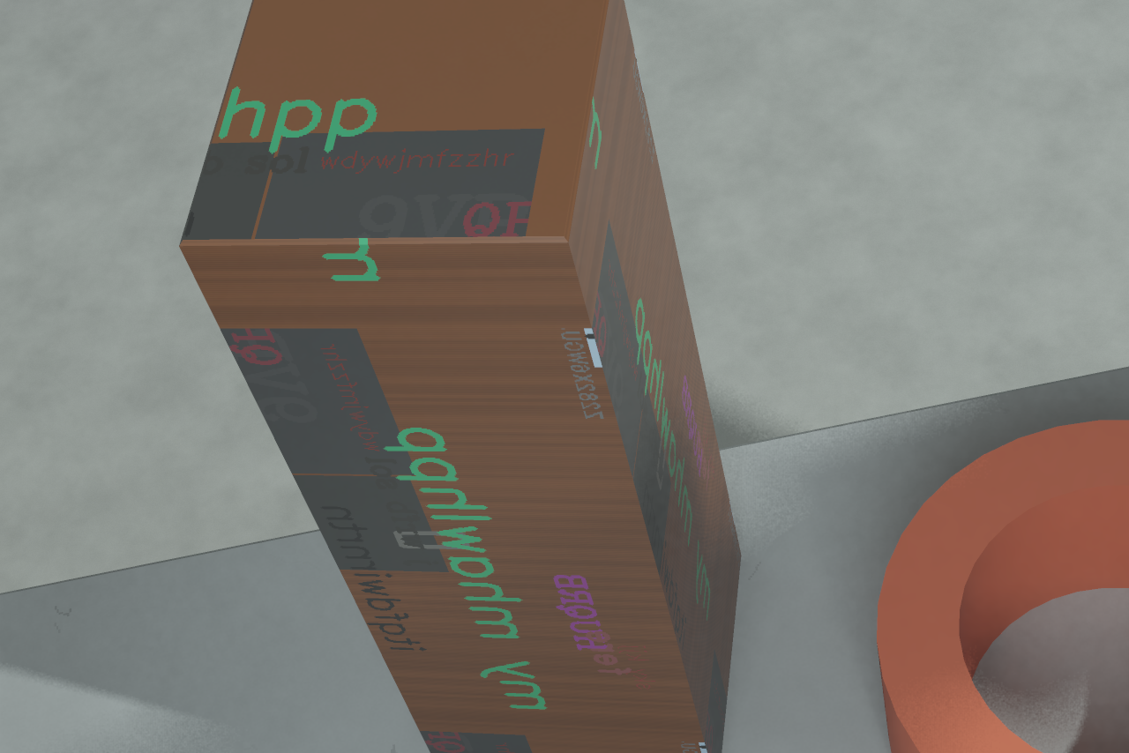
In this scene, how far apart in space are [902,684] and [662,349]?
0.101 m

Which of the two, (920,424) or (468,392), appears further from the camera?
(920,424)

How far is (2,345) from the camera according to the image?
172.9 cm

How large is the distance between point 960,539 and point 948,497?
0.039 ft

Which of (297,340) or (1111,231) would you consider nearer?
(297,340)

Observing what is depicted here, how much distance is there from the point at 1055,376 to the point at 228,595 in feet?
3.392

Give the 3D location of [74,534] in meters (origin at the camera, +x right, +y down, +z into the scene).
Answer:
(-0.360, 0.116, 1.606)

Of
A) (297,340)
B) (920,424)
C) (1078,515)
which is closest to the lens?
(297,340)

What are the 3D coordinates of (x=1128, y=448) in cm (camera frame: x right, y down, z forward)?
(13.5, 1.7, 52.4)

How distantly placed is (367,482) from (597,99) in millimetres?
98

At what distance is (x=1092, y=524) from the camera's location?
532 mm

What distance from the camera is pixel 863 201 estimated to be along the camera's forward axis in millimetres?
1662

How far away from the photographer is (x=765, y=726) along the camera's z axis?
0.551m

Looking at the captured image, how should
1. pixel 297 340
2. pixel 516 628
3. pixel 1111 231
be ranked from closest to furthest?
pixel 297 340 < pixel 516 628 < pixel 1111 231

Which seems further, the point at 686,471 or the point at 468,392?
the point at 686,471

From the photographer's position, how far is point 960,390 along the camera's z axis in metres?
1.545

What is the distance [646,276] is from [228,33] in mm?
1513

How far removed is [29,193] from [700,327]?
0.597 metres

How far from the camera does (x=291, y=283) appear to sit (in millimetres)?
391

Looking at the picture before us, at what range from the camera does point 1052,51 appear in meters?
1.718

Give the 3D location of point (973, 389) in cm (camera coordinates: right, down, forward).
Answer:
(28.9, 0.9, 154.3)

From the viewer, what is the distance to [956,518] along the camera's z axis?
20.51 inches

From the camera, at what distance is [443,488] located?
44.2 centimetres
